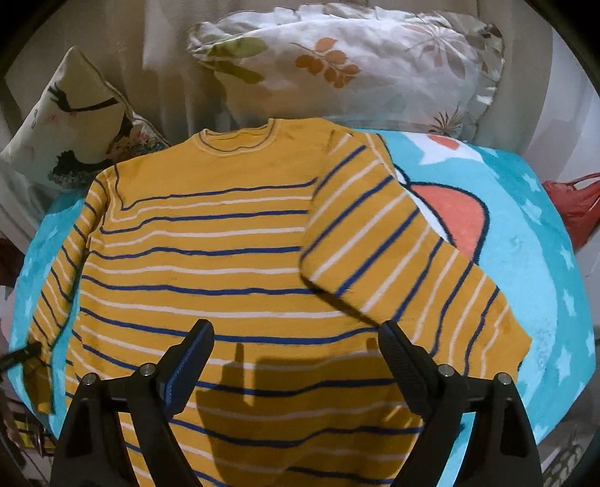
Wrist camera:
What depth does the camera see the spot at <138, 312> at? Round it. 18 cm
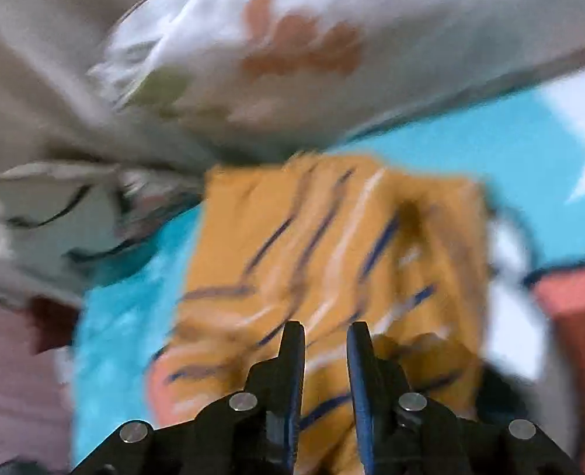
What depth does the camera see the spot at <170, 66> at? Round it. 22 cm
